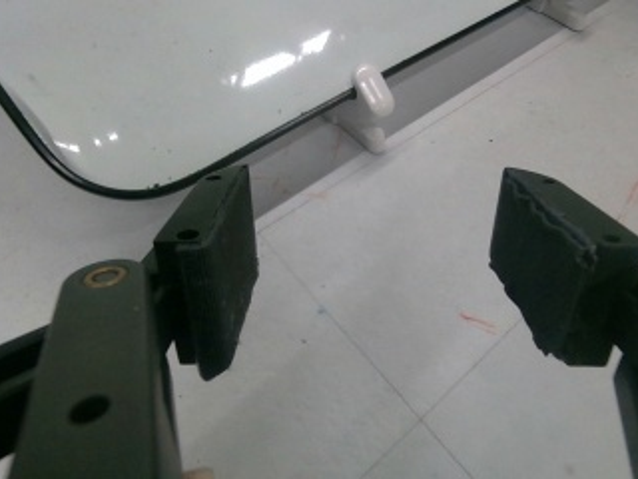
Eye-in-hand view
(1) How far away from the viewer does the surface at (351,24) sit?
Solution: 177 mm
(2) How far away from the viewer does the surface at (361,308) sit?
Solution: 159 mm
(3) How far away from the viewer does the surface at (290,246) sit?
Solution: 173 mm
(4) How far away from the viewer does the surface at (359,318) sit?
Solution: 157 mm
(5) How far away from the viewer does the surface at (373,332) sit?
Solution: 154 mm
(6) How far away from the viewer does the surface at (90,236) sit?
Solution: 177 mm
